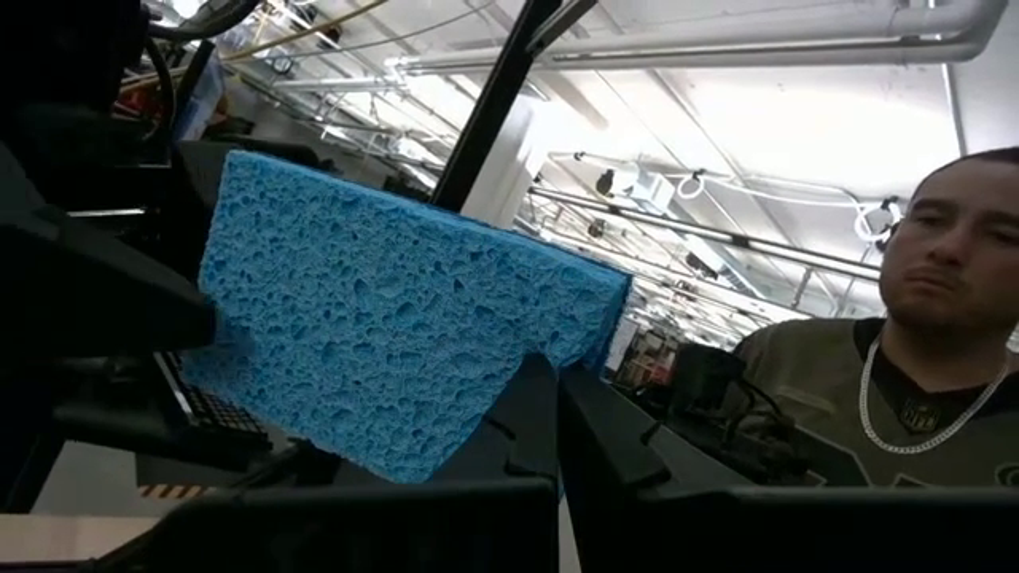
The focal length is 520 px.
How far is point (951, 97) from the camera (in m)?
2.444
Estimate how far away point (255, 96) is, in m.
5.036
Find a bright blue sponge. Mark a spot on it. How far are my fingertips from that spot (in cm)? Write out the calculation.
Where the fingertips would meet: pixel (561, 381), depth ≈ 11.0 cm
Bright blue sponge: pixel (390, 301), depth ≈ 11.8 cm
Forward = object depth - fingertip depth = 11.8 - 11.0 = 0.8 cm
Right of the fingertips ≈ -3.8 cm
Down from the fingertips ≈ -1.7 cm
Distance = sqrt(forward^2 + right^2 + down^2) = sqrt(0.8^2 + (-3.8)^2 + (-1.7)^2) = 4.2 cm
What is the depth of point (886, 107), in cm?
271.2
